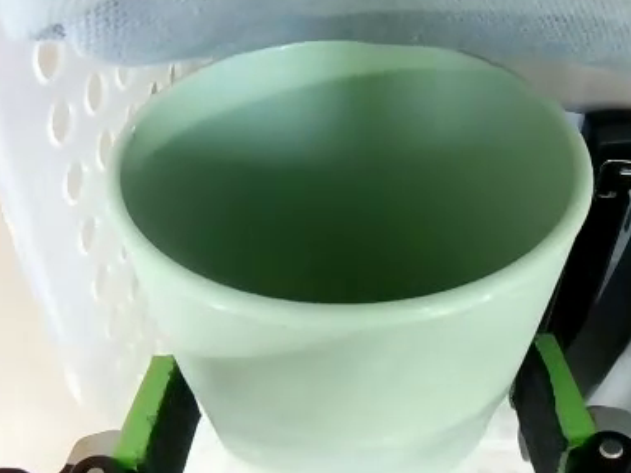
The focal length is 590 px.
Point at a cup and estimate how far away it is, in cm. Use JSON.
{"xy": [350, 218], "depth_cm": 13.8}
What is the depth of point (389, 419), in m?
0.09
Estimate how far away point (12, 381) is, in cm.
25.9
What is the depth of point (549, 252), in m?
0.08
